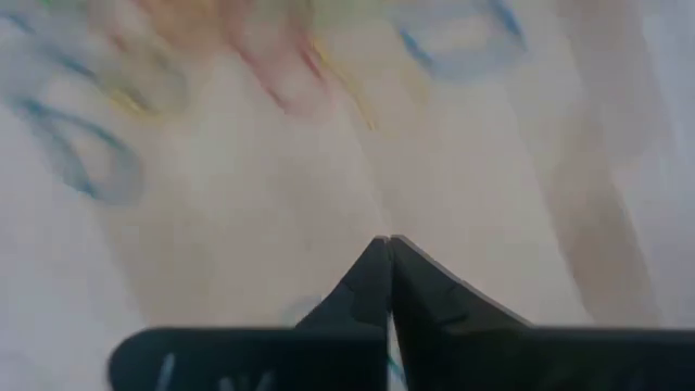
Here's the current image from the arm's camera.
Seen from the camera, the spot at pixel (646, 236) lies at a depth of 0.219 meters.
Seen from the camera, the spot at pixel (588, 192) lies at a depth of 0.213 meters.
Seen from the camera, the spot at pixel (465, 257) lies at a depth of 0.205 meters.
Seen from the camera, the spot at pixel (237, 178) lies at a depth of 0.186 meters.
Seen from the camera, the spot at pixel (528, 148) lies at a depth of 0.206 meters.
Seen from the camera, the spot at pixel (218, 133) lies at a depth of 0.184 meters.
